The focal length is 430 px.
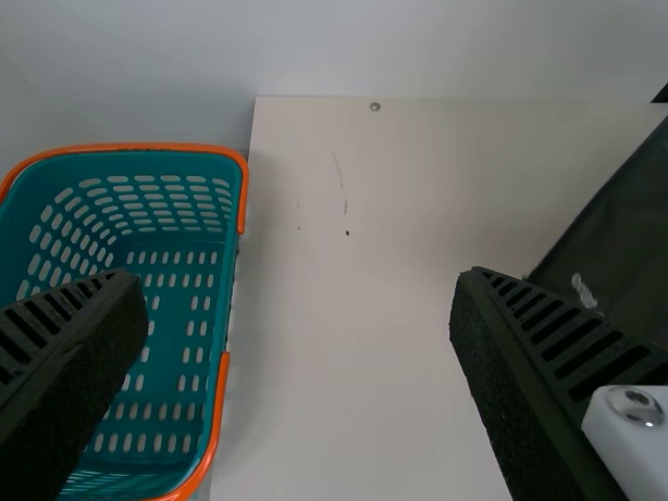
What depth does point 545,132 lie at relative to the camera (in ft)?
1.916

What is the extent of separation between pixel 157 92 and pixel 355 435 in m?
0.524

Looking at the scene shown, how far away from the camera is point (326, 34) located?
1.713ft

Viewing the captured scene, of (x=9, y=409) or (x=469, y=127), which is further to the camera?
(x=469, y=127)

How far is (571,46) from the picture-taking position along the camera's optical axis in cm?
54.0

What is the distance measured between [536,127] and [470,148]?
10.6 centimetres

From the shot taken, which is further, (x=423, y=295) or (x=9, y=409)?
(x=423, y=295)

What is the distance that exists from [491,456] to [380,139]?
0.393 m

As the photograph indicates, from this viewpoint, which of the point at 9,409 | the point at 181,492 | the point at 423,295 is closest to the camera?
the point at 9,409

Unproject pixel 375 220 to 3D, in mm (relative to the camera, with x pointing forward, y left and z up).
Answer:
(515, -50, 37)

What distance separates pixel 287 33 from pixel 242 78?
3.84 inches

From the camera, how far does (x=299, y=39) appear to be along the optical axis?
0.528 meters

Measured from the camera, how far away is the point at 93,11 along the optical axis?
1.612 ft

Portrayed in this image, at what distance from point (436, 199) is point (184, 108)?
15.48 inches

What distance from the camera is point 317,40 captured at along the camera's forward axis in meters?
0.530

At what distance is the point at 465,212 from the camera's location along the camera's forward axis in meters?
0.522

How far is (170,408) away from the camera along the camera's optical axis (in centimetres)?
48.5

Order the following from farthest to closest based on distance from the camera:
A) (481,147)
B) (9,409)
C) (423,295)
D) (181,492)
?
(481,147) → (423,295) → (181,492) → (9,409)

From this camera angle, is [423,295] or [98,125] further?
[98,125]

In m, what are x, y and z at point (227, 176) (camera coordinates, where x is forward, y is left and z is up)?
(0.482, 0.121, 0.085)

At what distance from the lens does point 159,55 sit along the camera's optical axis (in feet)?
1.791

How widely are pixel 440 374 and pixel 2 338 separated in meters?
0.408

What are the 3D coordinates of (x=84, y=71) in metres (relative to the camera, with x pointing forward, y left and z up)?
(0.565, 0.342, 0.246)
